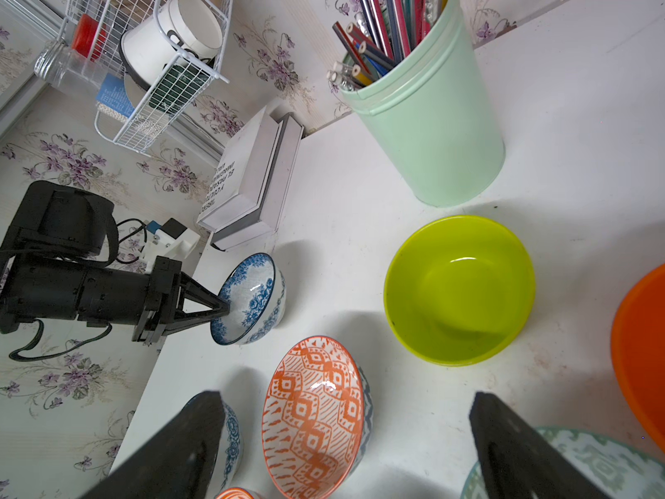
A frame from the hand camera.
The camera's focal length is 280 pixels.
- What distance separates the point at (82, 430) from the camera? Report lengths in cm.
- Roughly 54.8 centimetres.
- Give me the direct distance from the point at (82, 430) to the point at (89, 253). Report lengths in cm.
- Roughly 45.9 centimetres.
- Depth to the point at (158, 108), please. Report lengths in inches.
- Roughly 17.1 inches.
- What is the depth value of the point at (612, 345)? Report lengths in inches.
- Roughly 5.3 inches.
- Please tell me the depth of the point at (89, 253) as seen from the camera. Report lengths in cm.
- Roughly 30.0 centimetres.
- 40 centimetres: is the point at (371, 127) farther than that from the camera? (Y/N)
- N.
